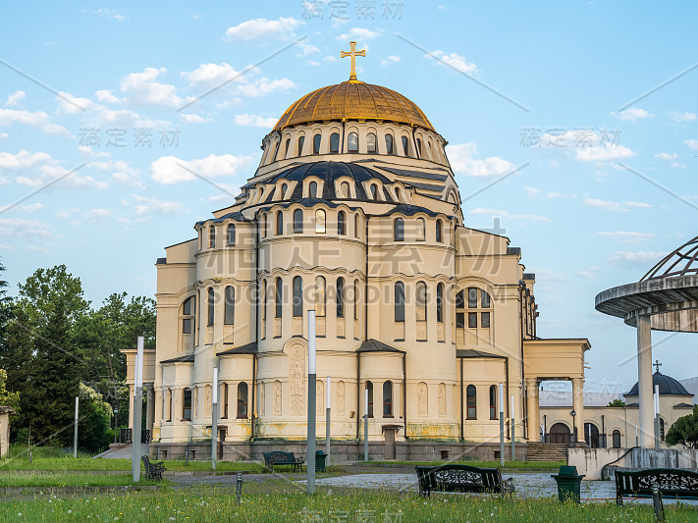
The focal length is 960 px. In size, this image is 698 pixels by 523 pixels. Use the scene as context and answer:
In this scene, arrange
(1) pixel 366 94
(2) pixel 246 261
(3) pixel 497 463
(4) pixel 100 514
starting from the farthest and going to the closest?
(1) pixel 366 94, (2) pixel 246 261, (3) pixel 497 463, (4) pixel 100 514

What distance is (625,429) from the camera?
257ft

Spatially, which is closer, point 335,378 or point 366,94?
point 335,378

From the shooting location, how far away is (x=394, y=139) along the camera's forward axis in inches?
2287

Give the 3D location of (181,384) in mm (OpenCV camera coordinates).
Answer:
(-8984, 6567, 51376)

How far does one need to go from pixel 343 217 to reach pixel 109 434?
29595mm

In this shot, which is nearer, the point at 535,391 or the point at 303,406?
the point at 303,406

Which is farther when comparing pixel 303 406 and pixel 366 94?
pixel 366 94

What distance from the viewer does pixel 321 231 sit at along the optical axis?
47.3 metres

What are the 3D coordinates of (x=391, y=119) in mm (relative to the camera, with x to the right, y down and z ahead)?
(2559, -8630, 58147)

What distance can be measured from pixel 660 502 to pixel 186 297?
139 feet

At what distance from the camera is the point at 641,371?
87.8ft

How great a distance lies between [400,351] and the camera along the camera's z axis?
4774 centimetres

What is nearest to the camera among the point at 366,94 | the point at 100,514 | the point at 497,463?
the point at 100,514

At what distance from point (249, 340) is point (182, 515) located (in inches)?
1344

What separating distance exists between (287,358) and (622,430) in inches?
1682

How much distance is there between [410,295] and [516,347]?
722 cm

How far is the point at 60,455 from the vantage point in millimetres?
50492

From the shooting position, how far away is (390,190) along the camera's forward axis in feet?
175

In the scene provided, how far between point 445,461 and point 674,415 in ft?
130

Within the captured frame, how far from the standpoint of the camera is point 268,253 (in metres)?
47.7

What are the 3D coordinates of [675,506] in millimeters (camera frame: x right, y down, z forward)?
(5979, 4489, 17526)

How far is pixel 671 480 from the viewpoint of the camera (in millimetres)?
18103
